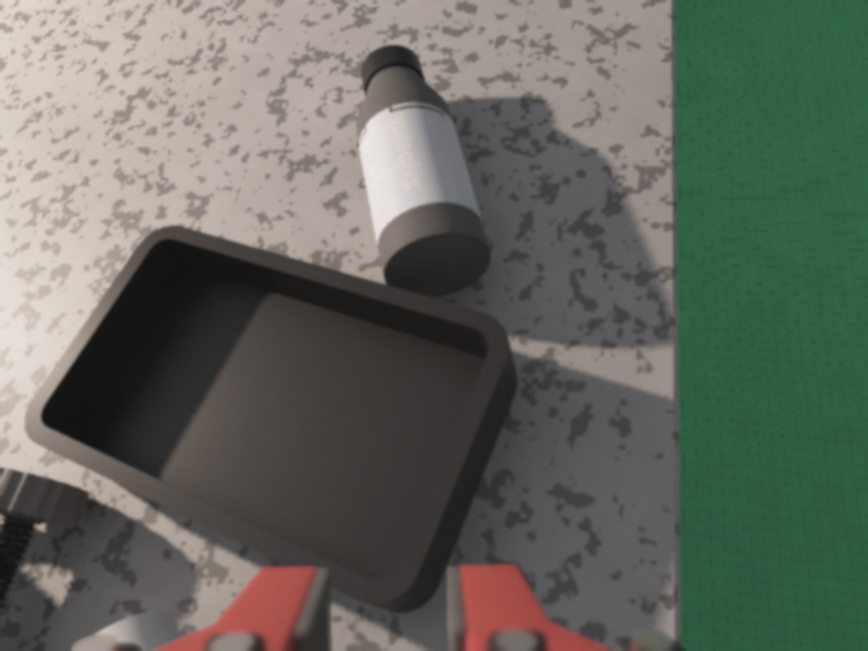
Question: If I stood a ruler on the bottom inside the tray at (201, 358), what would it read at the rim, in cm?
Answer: 2.6

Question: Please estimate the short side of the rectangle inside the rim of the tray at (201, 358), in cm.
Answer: 9.1

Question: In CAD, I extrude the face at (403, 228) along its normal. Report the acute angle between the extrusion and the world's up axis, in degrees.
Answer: 21

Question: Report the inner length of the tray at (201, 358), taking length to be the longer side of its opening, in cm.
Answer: 15.9

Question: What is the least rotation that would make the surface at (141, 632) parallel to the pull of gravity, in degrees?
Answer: 45

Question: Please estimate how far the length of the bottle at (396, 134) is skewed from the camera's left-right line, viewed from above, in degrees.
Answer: 79

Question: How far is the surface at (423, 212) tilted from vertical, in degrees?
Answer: 87

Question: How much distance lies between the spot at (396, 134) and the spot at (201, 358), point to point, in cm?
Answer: 12.7

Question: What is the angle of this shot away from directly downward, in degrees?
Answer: 30

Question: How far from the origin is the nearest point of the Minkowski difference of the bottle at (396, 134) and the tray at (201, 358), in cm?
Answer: 0.6

